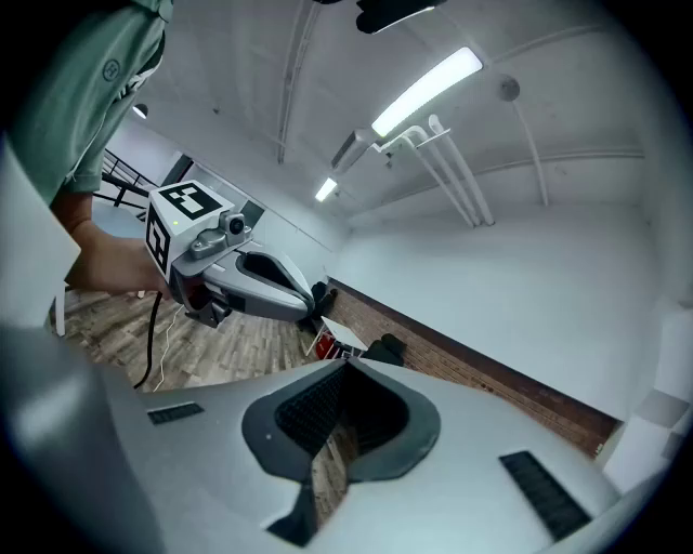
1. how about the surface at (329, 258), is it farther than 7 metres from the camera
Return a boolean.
False
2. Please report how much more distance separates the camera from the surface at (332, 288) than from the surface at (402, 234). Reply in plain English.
My estimate is 1.41 metres.
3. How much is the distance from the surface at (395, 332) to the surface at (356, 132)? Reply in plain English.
It's about 2.46 metres.
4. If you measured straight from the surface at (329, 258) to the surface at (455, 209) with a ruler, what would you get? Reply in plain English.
My estimate is 3.50 metres.
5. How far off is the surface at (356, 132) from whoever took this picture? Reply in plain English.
I'd say 1.47 metres.
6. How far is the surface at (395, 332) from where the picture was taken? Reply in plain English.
Depth: 2.04 metres.
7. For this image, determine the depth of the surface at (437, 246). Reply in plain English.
Maybe 2.00 metres.
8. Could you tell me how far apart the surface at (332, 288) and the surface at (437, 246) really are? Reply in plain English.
About 2.80 metres apart.
